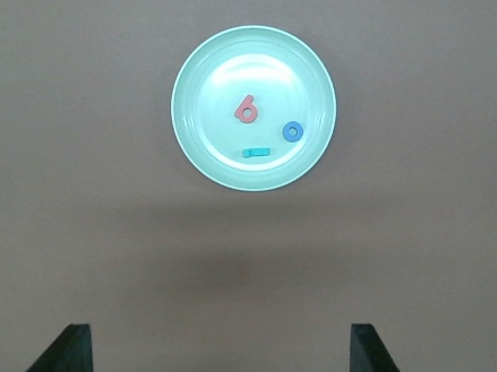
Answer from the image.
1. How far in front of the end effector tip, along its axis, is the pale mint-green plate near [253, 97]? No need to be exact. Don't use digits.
Thirty-nine centimetres
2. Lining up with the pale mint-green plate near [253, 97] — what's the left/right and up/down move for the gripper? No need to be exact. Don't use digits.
Right by one centimetre / up by twelve centimetres
